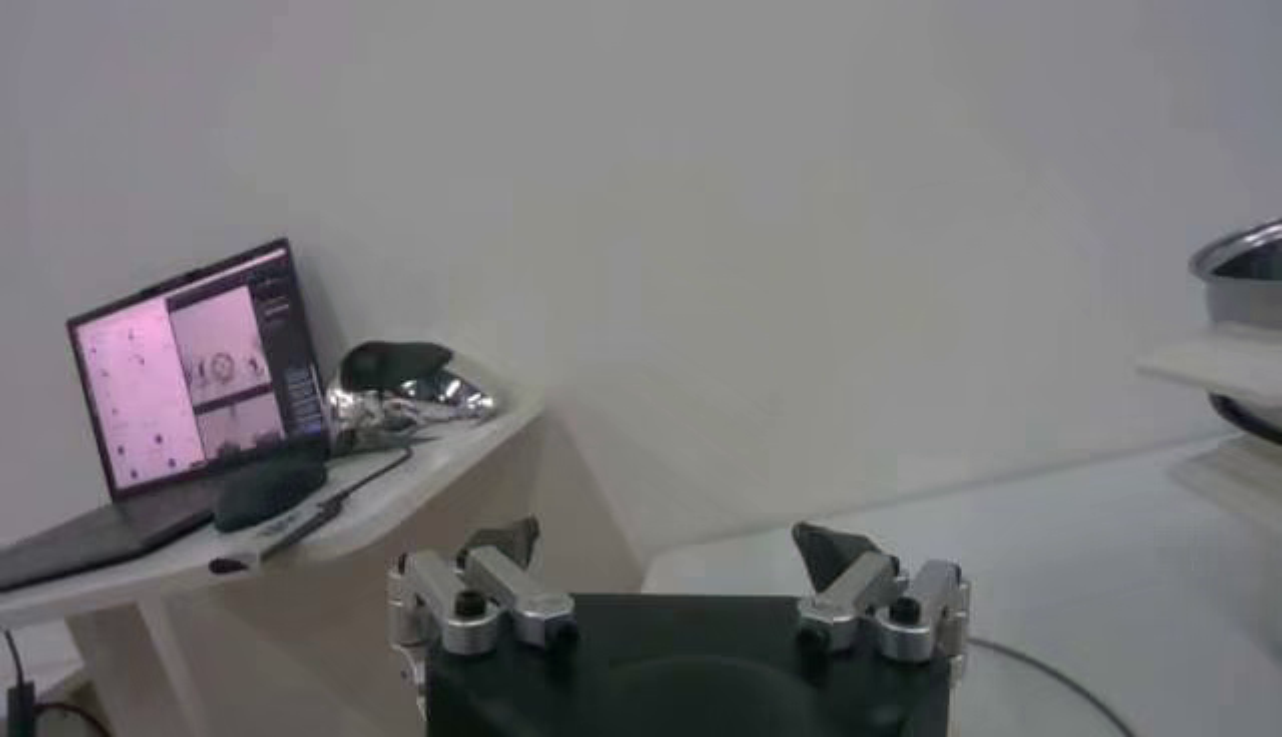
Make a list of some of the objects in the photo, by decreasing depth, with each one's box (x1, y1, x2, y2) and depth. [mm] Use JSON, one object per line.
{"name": "laptop", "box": [0, 240, 329, 591], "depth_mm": 786}
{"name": "black computer mouse", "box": [214, 457, 327, 533], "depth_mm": 504}

